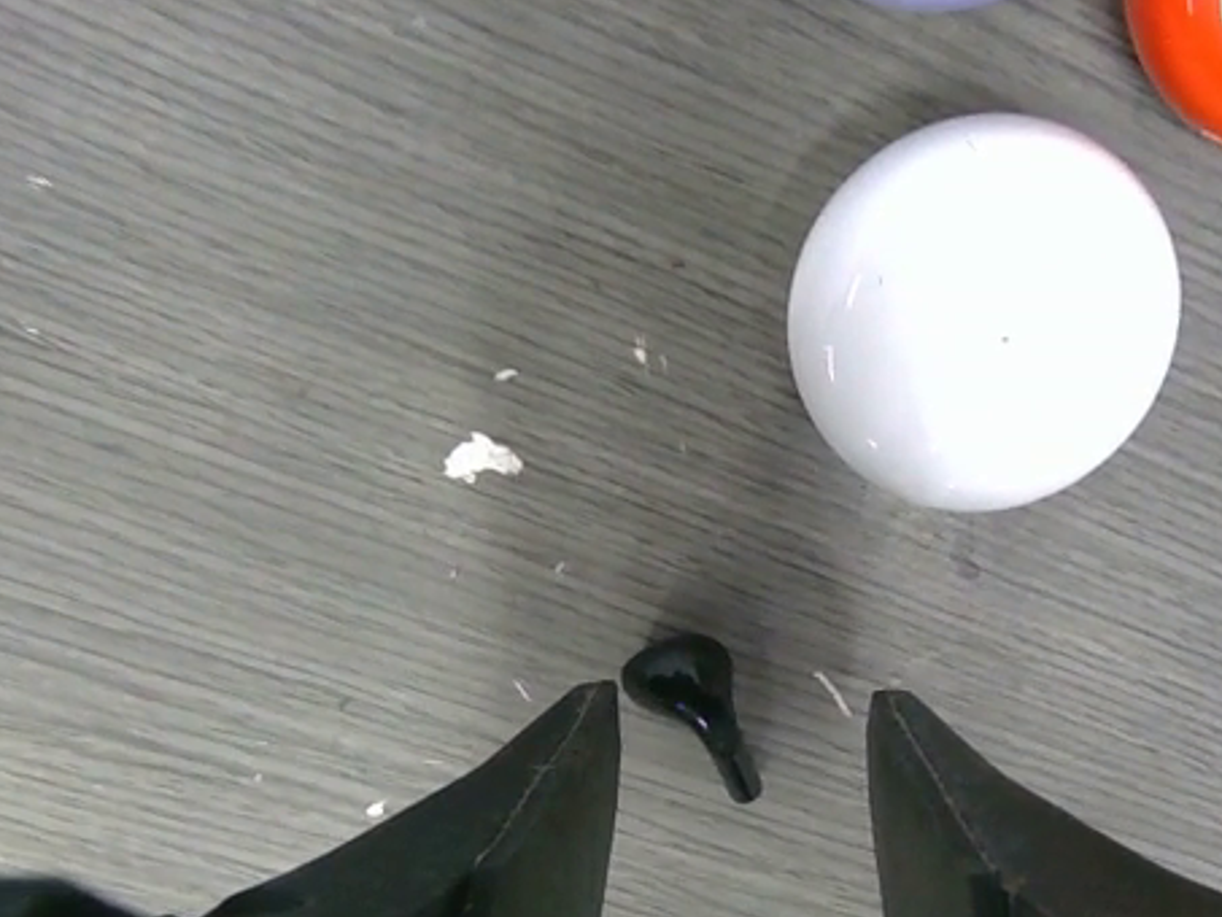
Suppose the loose black earbud seen at [694, 702] was accidentally set down in the white rounded shell's spot. To return it, should it go left or right in this view?
Left.
If a spotlight sweeping sideways lit the loose black earbud seen at [694, 702] first and then the white rounded shell, which way was it moving, right or left?
Right.
In top-left-origin pixel coordinates, would checking whether the y of the white rounded shell exceeds the y of the loose black earbud seen at [694, 702] return true?
No.
